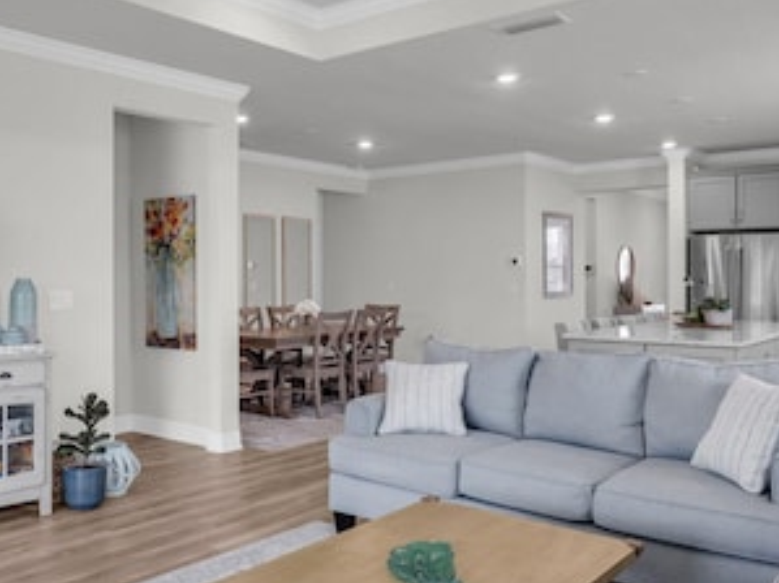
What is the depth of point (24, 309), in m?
4.46
